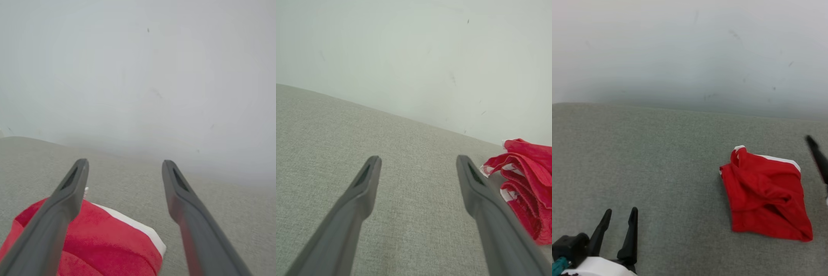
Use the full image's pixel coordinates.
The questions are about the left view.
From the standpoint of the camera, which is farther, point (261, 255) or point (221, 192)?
point (221, 192)

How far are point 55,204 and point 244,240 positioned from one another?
267mm

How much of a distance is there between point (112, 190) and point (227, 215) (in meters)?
0.19

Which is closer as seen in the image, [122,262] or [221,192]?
[122,262]

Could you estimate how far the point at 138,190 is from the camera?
0.33 meters

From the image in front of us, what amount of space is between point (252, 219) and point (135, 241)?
18.2 cm

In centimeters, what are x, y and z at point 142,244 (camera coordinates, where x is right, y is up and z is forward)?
(0.5, -11.5, 20.3)

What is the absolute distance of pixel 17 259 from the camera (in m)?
0.05

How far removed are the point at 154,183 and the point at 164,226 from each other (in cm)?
8.6

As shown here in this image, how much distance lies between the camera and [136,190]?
0.33 meters

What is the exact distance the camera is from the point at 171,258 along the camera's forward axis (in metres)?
0.23

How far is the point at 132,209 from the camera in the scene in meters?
0.30

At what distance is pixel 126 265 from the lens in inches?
7.54

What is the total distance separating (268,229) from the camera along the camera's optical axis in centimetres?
26.2

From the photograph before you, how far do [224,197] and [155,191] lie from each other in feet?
0.37

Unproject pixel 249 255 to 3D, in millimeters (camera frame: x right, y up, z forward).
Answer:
(136, -144, 232)

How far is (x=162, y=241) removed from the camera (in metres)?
0.25

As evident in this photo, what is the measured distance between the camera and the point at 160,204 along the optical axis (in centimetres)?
30.3

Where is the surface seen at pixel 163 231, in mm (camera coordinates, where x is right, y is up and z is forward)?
(35, -130, 263)

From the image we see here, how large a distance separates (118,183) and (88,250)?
0.15 metres

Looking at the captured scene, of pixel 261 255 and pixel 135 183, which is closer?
pixel 261 255
